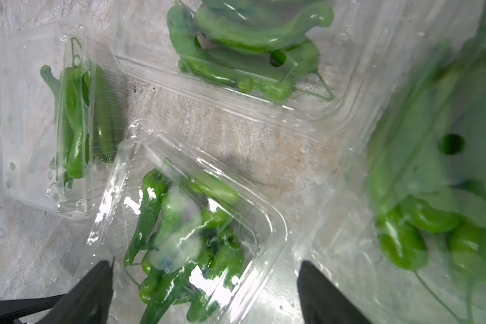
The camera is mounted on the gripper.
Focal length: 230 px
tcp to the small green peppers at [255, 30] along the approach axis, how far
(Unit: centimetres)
9.8 centimetres in the pointing direction.

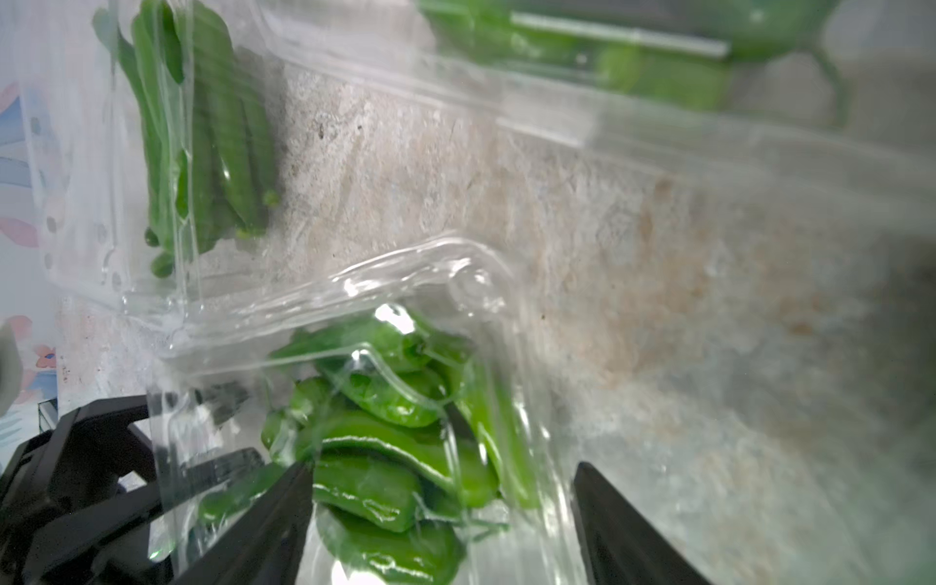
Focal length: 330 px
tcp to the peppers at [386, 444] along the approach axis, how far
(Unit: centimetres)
2.8 centimetres in the pointing direction.

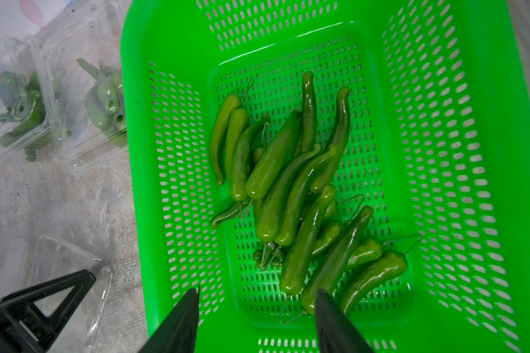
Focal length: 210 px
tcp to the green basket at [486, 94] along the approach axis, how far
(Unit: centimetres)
7.1 centimetres in the pointing direction.

